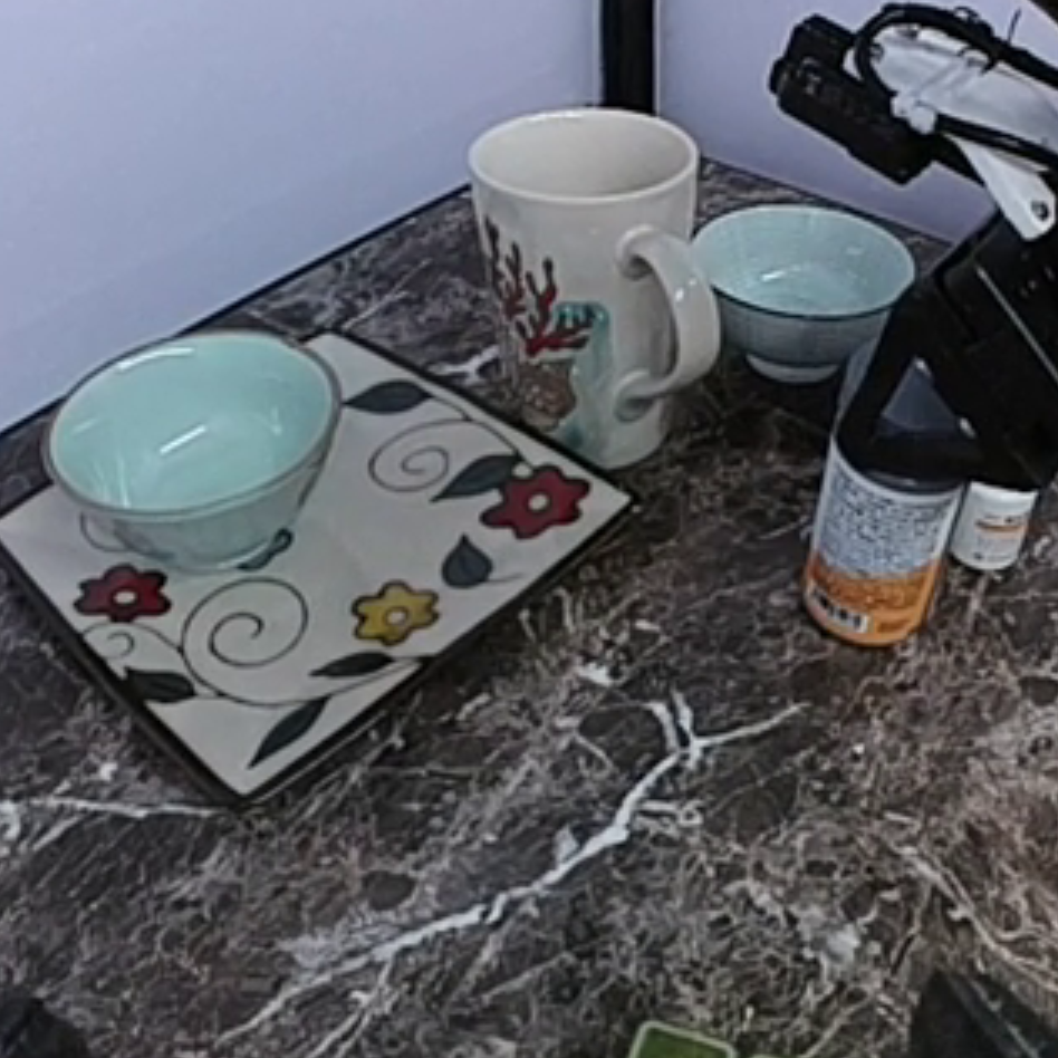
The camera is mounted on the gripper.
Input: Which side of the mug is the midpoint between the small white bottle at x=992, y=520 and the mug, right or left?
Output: right
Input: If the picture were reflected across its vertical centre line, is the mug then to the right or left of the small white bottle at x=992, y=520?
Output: right
